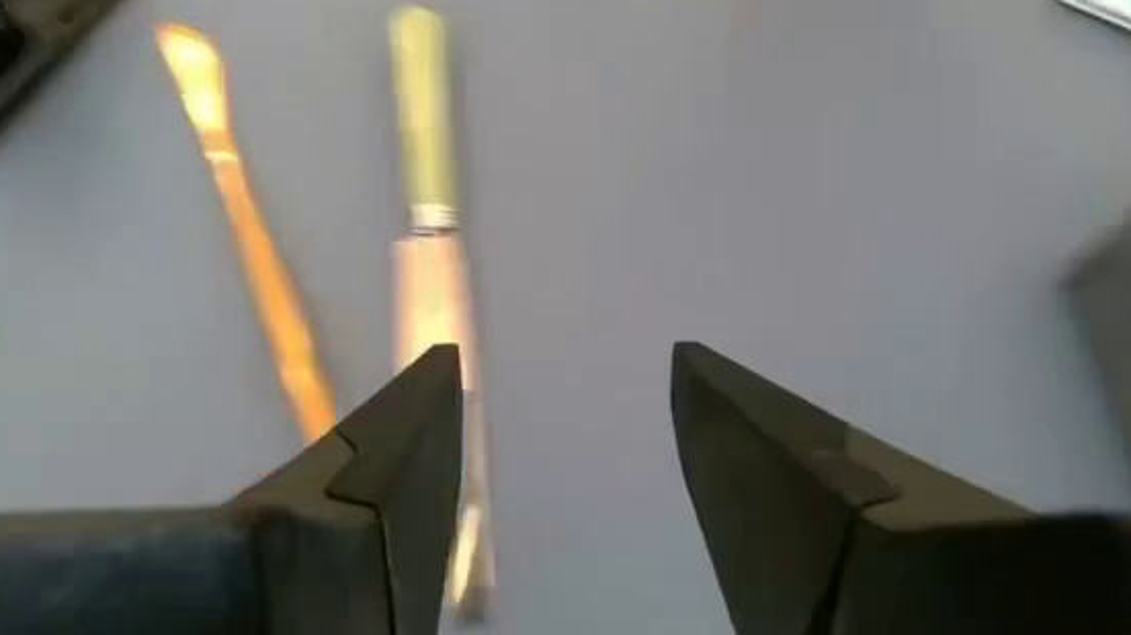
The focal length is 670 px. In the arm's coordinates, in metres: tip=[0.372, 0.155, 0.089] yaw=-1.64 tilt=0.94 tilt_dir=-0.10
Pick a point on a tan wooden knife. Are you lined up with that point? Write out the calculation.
Tan wooden knife: at (248, 230)
Going straight down, the gripper lands at: (523, 508)
Offset right in the image ≈ -0.093 m
Offset up in the image ≈ 0.089 m
Image right, in the arm's axes = (cos(yaw), sin(yaw)) = (cos(-1.64), sin(-1.64)) = (-0.069, -0.998)
Image up, in the arm's axes = (-sin(yaw), cos(yaw)) = (0.998, -0.069)
Move = offset right × image right + offset up × image up = -0.093 × (-0.069, -0.998) + 0.089 × (0.998, -0.069) = (0.095, 0.087) m
Goal = tip + move = (0.372, 0.155) + (0.095, 0.087) = (0.467, 0.242) m
Length of the move = √(0.095² + 0.087²) = 0.129 m
Lined up (within 0.02 m)? 0.129 ≥ 0.02, so no
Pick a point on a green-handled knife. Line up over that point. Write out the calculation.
Green-handled knife: at (421, 128)
Going straight down, the gripper lands at: (523, 508)
Offset right in the image ≈ -0.036 m
Offset up in the image ≈ 0.131 m
Image right, in the arm's axes = (cos(yaw), sin(yaw)) = (cos(-1.64), sin(-1.64)) = (-0.069, -0.998)
Image up, in the arm's axes = (-sin(yaw), cos(yaw)) = (0.998, -0.069)
Move = offset right × image right + offset up × image up = -0.036 × (-0.069, -0.998) + 0.131 × (0.998, -0.069) = (0.133, 0.027) m
Goal = tip + move = (0.372, 0.155) + (0.133, 0.027) = (0.505, 0.182) m
Length of the move = √(0.133² + 0.027²) = 0.136 m
Lined up already (within 0.02 m)? 0.136 ≥ 0.02, so no
